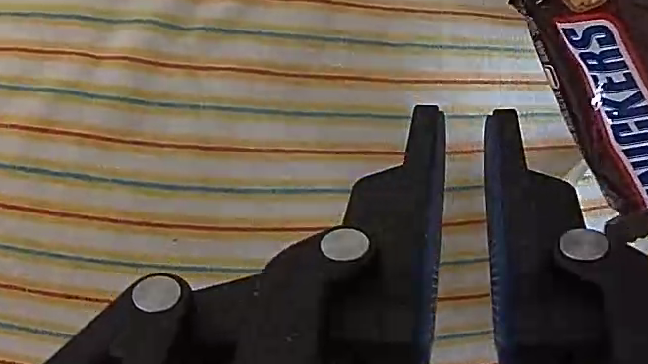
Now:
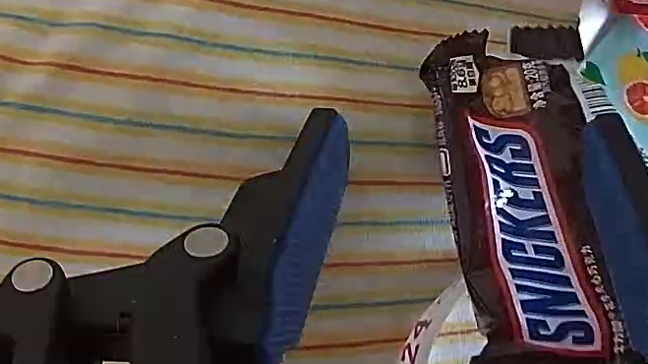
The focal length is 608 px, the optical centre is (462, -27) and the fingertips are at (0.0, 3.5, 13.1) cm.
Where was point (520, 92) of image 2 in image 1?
out of view
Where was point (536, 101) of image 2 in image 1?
out of view
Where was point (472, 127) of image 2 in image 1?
[561, 30]
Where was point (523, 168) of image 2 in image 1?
[611, 54]
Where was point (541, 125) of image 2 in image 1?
[618, 10]
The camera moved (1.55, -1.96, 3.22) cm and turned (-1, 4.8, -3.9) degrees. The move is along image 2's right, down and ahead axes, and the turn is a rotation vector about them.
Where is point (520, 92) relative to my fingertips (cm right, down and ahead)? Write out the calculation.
In image 1: out of view, so can't triangulate
Depth by eye: about 13.3 cm
Right of the camera = (x - centre x) * depth / focal length = (520 - 462) * 13.3 / 608 = 1.3 cm
Down from the camera = (y - centre y) * depth / focal length = (92 - (-27)) * 13.3 / 608 = 2.6 cm
Offset = (right, down, depth) - fingertips = (1.3, 2.6, 13.3) - (0.0, 3.5, 13.1) = (1.3, -0.9, 0.2) cm
Is that point where the fingertips would close? yes
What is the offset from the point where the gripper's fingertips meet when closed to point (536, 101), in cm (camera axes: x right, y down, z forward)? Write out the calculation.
In image 1: out of view, so can't triangulate
Depth by eye: about 13.2 cm
Right of the camera = (x - centre x) * depth / focal length = (536 - 462) * 13.2 / 608 = 1.6 cm
Down from the camera = (y - centre y) * depth / focal length = (101 - (-27)) * 13.2 / 608 = 2.8 cm
Offset = (right, down, depth) - fingertips = (1.6, 2.8, 13.2) - (0.0, 3.5, 13.1) = (1.6, -0.7, 0.1) cm
Is that point where the fingertips would close? yes
